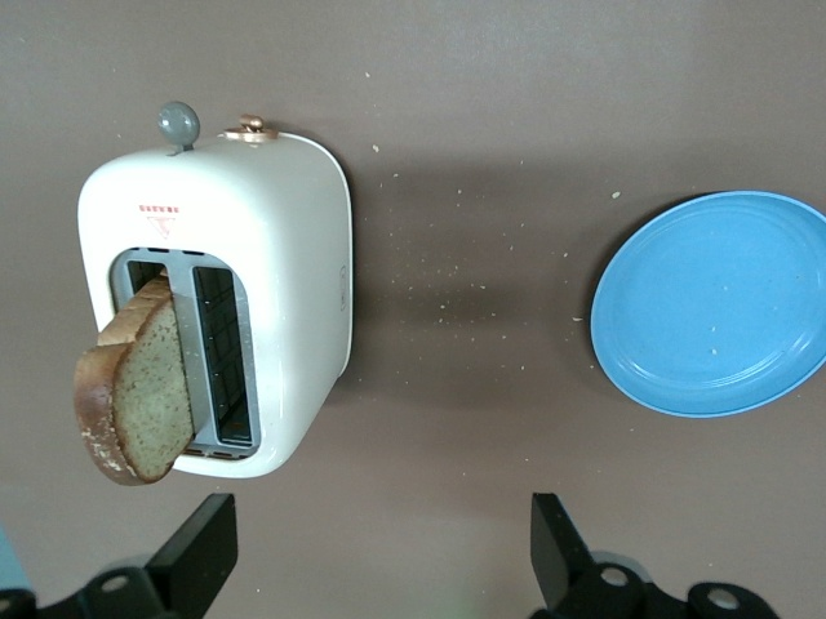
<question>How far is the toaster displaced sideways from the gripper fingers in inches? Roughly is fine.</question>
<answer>Left 3 in.</answer>
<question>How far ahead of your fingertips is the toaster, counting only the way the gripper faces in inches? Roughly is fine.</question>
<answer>~5 in.</answer>
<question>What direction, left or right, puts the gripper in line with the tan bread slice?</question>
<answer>Left.</answer>
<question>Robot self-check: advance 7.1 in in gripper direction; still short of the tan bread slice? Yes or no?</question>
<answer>No.</answer>
